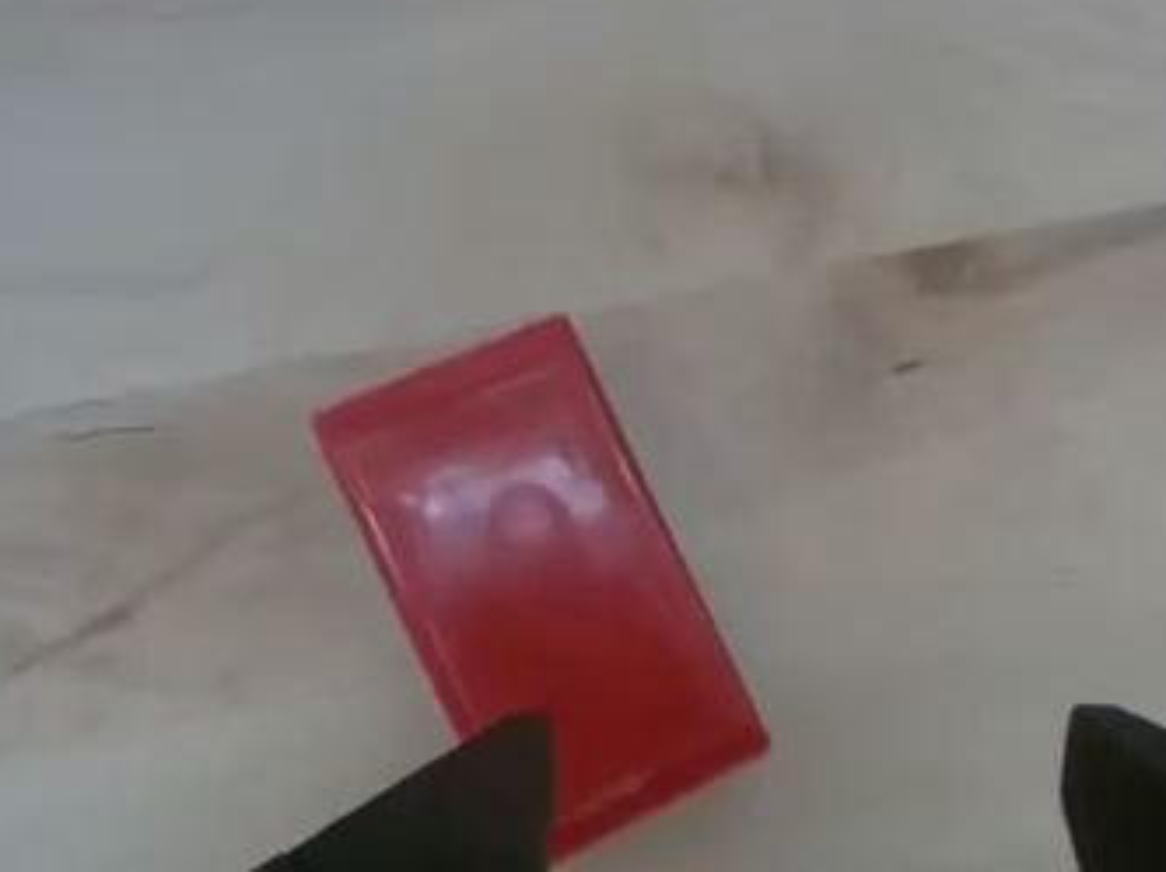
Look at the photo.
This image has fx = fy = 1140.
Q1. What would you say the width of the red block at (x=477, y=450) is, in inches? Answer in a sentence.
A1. Measured across, the red block at (x=477, y=450) comes to 1.4 inches.

